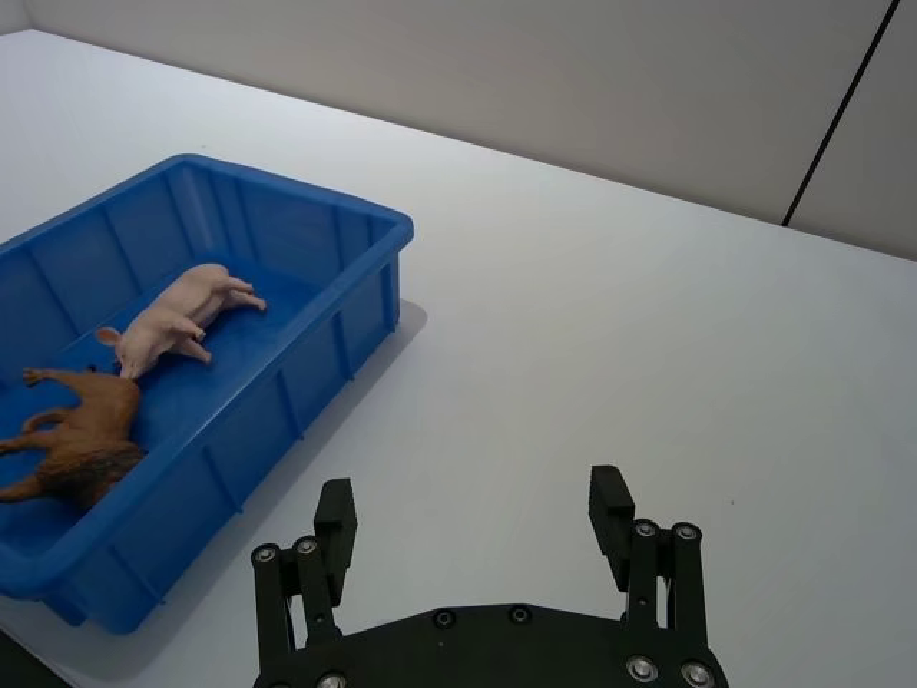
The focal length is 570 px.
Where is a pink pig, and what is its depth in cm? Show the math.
Location: (174, 321)
Edges: (122, 367), (247, 284)
Size in the image = sqrt((247 - 122)^2 + (367 - 284)^2) = 150 px
True size: about 8.7 cm
Depth = focal length * true size / size in the image = 570 * 8.7 / 150 = 33.1 cm
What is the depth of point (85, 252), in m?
0.320
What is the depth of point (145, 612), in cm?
22.3
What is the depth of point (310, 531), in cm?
25.6
